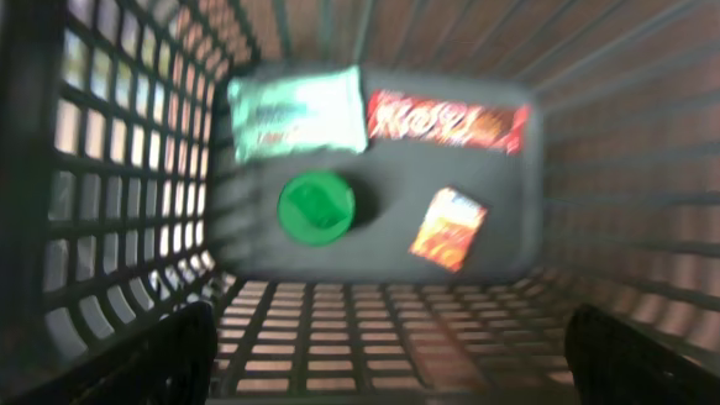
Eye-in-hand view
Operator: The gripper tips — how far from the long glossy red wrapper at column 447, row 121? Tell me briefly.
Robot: approx 0.356 m
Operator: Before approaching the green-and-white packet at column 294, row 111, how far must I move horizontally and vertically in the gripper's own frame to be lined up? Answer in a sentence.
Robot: Move the gripper 0.094 m left and 0.039 m down.
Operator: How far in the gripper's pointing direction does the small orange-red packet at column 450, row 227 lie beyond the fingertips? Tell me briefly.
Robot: 0.280 m from the fingertips.
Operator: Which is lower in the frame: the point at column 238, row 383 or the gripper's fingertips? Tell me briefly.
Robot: In the frame, the point at column 238, row 383 appears lower than the gripper's fingertips.
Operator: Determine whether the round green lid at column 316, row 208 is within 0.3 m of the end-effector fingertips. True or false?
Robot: True.
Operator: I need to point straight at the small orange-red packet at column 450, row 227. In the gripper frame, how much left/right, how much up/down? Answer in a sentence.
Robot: It's 0.063 m right and 0.150 m down.
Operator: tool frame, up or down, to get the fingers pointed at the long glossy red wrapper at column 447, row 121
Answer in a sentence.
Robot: You'd move down.
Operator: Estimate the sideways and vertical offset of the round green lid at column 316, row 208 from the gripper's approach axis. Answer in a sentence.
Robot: The sideways and vertical offset from the gripper's axis to the round green lid at column 316, row 208 is 0.060 m left and 0.095 m down.
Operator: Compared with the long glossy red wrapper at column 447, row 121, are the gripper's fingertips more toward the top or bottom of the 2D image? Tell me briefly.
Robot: The gripper's fingertips are closer to the bottom edge than the long glossy red wrapper at column 447, row 121.
